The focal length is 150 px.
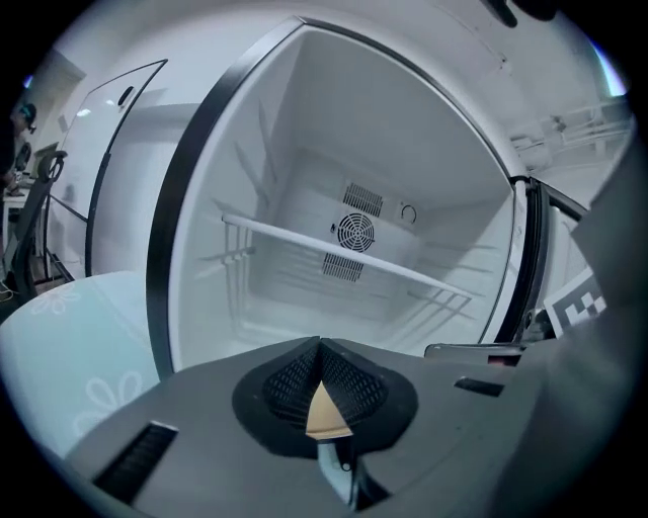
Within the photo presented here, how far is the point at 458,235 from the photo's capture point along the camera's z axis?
24.8cm

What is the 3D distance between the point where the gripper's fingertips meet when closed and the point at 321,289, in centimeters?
20.7

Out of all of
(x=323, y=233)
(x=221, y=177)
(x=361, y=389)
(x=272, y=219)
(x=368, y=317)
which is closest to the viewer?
(x=361, y=389)

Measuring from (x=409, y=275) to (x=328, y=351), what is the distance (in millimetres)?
112

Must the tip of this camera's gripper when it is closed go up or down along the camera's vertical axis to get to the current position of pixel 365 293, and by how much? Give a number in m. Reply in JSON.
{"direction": "down", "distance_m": 0.027}

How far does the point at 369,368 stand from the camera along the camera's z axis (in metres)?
0.06

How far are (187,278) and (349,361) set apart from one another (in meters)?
0.11

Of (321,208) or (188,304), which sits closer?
(188,304)

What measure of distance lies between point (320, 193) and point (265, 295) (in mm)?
230

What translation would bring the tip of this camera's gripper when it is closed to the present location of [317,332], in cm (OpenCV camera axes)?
(-2.4, 11.4, 21.9)

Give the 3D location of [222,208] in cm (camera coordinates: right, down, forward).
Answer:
(-7.6, -3.8, 9.9)

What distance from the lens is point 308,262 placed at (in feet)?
0.99

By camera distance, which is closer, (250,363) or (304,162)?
(250,363)

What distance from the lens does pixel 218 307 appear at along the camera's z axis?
0.14m

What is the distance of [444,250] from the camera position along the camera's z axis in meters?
0.27

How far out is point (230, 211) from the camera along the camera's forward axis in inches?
4.47

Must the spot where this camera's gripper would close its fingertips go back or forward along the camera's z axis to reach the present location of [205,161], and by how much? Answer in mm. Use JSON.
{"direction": "back", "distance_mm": 46}

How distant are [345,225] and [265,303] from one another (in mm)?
226

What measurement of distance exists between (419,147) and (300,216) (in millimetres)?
231

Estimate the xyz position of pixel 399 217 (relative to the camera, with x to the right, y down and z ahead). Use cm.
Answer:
(17.4, -9.9, 32.9)

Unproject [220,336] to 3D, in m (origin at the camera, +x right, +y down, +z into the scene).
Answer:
(-0.130, 0.096, 0.157)

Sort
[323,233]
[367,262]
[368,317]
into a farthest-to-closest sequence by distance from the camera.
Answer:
[368,317], [323,233], [367,262]

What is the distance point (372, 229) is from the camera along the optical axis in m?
0.32

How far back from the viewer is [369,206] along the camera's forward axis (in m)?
0.31

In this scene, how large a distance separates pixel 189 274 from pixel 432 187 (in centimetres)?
38.1

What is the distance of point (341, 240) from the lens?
0.30 meters

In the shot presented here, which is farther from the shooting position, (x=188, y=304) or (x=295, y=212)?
(x=295, y=212)
